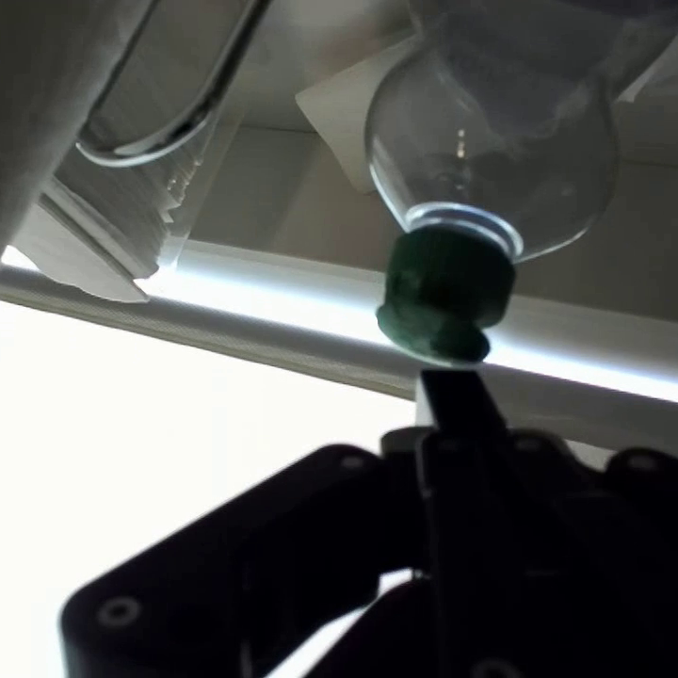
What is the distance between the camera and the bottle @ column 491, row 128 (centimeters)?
16.1 centimeters.

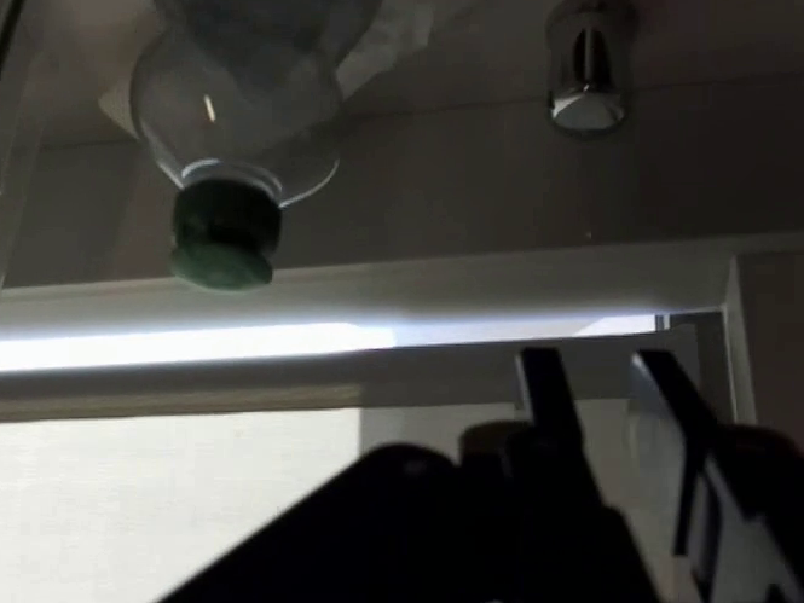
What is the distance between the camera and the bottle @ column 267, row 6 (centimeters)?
25.7 centimeters.

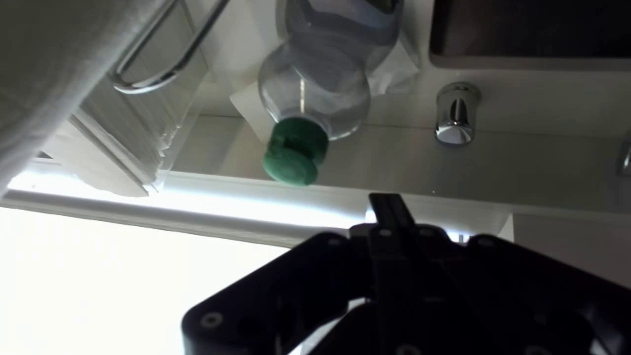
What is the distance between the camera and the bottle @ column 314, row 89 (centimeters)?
18.8 centimeters.

